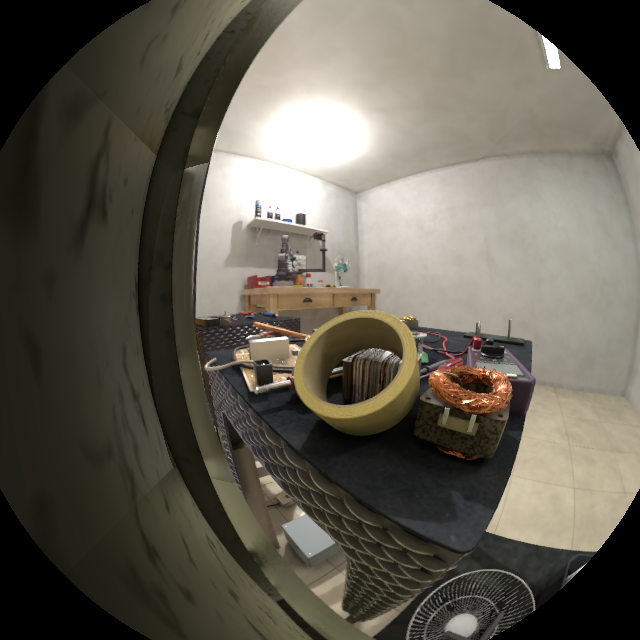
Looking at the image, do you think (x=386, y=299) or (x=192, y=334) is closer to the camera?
(x=192, y=334)

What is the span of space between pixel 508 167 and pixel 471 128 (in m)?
0.650

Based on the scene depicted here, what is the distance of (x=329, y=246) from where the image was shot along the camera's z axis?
8.870ft

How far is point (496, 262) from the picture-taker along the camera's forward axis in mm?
1637

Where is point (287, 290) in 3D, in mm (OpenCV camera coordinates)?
(-251, -228, 1663)

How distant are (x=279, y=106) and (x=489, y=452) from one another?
2.126m

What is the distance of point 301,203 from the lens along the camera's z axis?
7.773ft

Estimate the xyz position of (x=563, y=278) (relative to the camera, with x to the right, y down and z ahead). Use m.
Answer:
(2.259, -0.385, 1.071)

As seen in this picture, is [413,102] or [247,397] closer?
[247,397]

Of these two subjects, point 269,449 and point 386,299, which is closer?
point 269,449

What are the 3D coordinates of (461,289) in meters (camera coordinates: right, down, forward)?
(1.521, -0.328, 1.987)

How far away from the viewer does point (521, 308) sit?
1.475 meters

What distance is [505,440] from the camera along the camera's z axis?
0.309ft

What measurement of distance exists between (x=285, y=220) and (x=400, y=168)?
1.574 m

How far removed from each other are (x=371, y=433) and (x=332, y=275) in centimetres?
273.1

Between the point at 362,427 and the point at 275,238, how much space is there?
235.4 centimetres

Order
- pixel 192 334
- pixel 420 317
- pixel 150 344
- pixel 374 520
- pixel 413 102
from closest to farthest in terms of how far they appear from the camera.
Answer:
pixel 192 334, pixel 374 520, pixel 150 344, pixel 413 102, pixel 420 317

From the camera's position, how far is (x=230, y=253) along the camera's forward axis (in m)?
1.921

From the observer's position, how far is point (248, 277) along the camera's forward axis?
199.8 cm

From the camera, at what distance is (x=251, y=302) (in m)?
1.980

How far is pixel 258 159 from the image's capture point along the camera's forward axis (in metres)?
1.928

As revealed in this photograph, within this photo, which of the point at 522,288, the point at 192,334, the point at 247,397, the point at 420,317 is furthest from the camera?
the point at 420,317

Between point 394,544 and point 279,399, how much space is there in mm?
153
